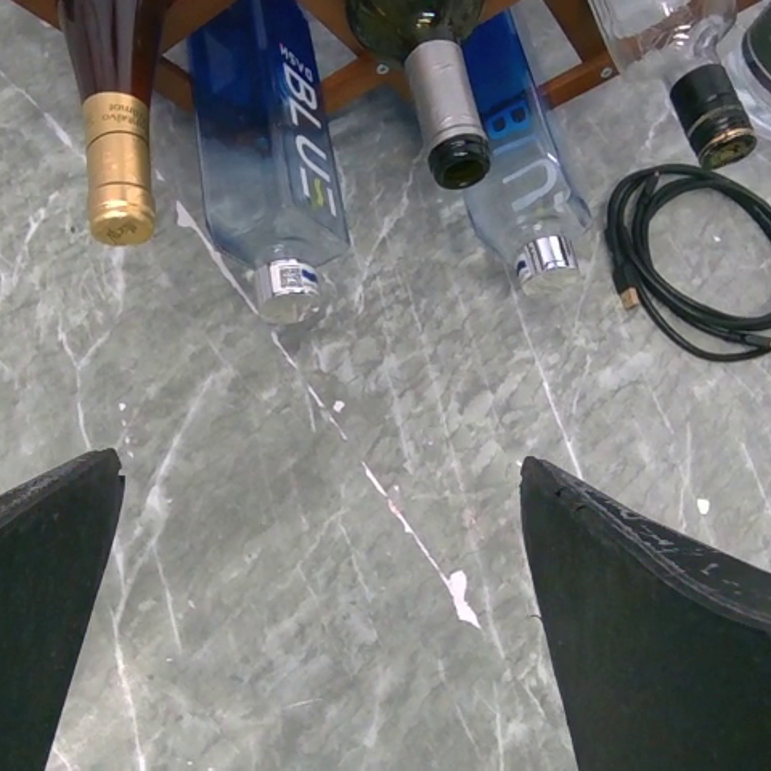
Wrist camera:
Direction in the image for moving the blue bottle at [526, 204] to the wine bottle at [124, 68]? Select up or down.
a. down
b. up
b.
Pretend the robot grabs the silver cap at [285, 280] and brings it to the blue bottle at [526, 204]. Does the gripper carry it left or right in the frame?
a. right
b. left
a.
If the robot moves its gripper to the right, does the gripper move toward the wine bottle at [124, 68]?
a. Yes
b. No
b.
Vertically in the image, from the silver cap at [285, 280] to the wine bottle at [124, 68]: up or down?
a. down
b. up
b.
